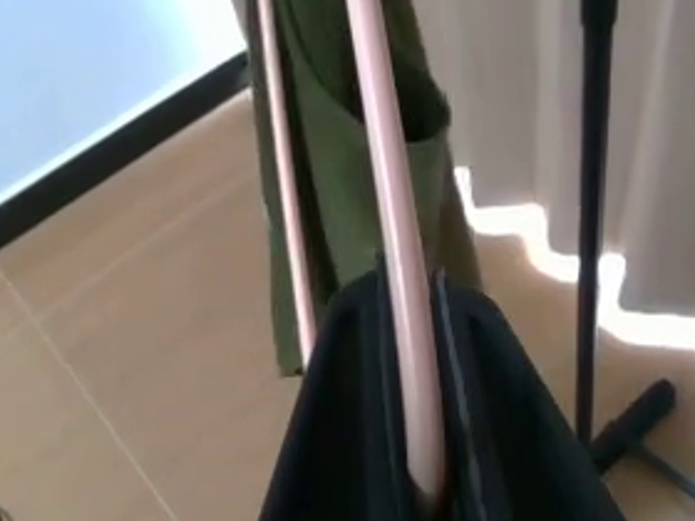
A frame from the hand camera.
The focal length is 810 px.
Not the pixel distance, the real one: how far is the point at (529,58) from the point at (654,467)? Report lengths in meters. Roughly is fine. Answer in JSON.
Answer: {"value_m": 0.58}
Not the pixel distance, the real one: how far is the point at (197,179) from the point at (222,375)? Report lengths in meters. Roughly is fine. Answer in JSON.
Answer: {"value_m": 0.51}
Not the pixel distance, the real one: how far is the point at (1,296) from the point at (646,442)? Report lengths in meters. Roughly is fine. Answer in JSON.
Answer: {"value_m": 1.23}
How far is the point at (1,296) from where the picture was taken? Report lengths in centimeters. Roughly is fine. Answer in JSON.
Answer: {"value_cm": 161}
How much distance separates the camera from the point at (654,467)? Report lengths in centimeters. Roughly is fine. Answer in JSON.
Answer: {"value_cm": 108}
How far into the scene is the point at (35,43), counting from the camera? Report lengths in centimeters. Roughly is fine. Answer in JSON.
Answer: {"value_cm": 160}
